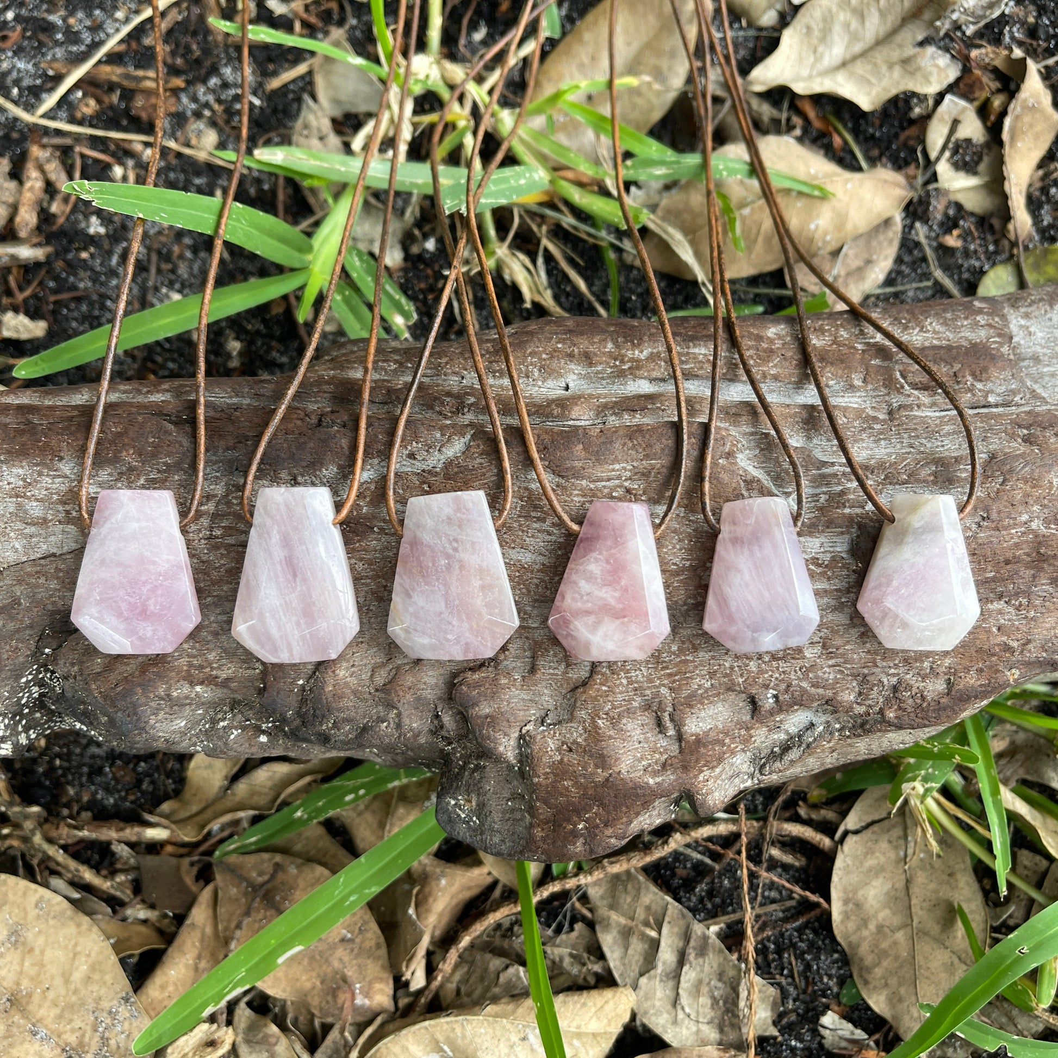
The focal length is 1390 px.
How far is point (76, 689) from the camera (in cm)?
25.7
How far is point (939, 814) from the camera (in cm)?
30.7
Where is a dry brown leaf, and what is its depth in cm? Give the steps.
Location: (798, 211)
Opposite edges: (643, 240), (908, 185)
Size in the image = √((908 - 643)² + (240 - 185)²) = 271 px
Physical size ≈ 6.2 cm
Depth = focal length · physical size / size in the image = 1390 · 6.2 / 271 = 31.8 cm
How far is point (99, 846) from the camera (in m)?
0.30
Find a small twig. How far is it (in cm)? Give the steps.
Location: (934, 263)
Opposite edges: (915, 221), (953, 296)
Size in the image = √((953 - 915)² + (296 - 221)²) = 84 px
Physical size ≈ 2.0 cm
Depth = focal length · physical size / size in the image = 1390 · 2.0 / 84 = 33.1 cm
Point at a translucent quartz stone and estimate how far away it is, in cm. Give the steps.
Location: (295, 580)
Opposite edges: (295, 489), (295, 660)
Size in the image = 660 - 489 = 171 px
Physical size ≈ 3.1 cm
Depth = focal length · physical size / size in the image = 1390 · 3.1 / 171 = 25.2 cm
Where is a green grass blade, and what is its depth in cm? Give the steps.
Location: (295, 929)
Opposite edges: (132, 1050), (437, 823)
Size in the image = √((437 - 132)² + (1050 - 823)²) = 380 px
Physical size ≈ 7.4 cm
Depth = focal length · physical size / size in the image = 1390 · 7.4 / 380 = 27.1 cm
